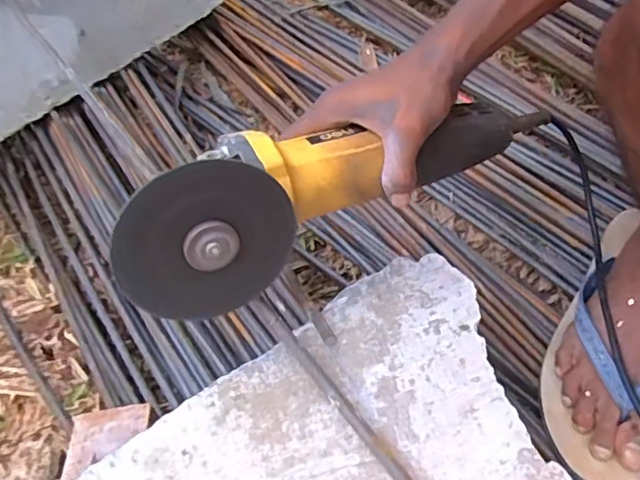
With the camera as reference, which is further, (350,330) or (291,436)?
(350,330)

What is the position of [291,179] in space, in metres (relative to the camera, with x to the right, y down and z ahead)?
(-0.015, -0.039, 0.372)

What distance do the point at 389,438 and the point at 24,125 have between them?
1.995ft

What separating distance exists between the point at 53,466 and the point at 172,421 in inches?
8.68

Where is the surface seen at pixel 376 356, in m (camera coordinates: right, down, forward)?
(0.041, 0.075, 0.392)

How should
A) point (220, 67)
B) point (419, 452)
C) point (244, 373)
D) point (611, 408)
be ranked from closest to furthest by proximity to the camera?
1. point (419, 452)
2. point (244, 373)
3. point (611, 408)
4. point (220, 67)

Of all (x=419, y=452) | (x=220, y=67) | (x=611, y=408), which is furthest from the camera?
(x=220, y=67)

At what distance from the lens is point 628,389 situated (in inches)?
17.19

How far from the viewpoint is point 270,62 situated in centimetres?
81.3

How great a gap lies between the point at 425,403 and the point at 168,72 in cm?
64.8

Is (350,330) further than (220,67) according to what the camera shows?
No

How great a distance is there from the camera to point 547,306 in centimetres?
55.6

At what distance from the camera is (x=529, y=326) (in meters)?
0.540

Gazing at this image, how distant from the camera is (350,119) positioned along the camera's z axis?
0.401 metres

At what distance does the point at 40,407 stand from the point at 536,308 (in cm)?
46.8

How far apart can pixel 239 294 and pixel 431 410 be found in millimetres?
138

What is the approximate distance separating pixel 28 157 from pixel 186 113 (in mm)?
188

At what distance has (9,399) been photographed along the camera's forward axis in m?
0.598

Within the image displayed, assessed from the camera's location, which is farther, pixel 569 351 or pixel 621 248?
pixel 621 248

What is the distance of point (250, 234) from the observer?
34.9 cm

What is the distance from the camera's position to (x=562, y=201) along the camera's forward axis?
1.974 ft

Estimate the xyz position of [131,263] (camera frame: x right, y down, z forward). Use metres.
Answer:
(-0.095, 0.010, 0.332)

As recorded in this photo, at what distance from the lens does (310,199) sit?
383 mm
